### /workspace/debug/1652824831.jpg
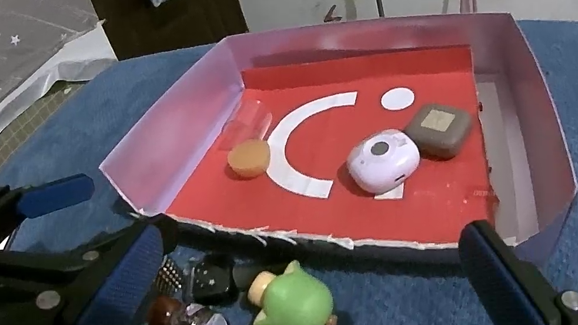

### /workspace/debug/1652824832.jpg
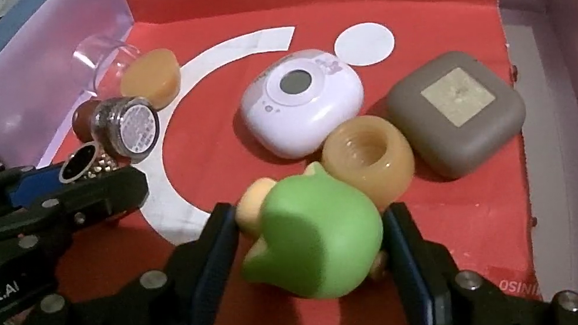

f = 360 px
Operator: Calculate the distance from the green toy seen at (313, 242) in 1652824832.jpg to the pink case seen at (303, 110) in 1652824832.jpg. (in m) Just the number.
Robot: 0.06
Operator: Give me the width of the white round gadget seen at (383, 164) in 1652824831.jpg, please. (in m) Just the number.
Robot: 0.05
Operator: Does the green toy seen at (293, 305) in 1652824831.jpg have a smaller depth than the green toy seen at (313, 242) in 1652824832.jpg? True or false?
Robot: false
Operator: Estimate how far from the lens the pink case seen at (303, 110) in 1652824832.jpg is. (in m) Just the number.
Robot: 0.14
